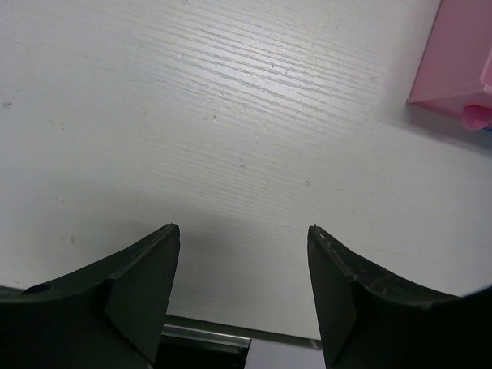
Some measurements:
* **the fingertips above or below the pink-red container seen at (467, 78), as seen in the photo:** below
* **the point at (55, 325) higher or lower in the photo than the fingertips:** lower
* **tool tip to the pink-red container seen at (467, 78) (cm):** 17
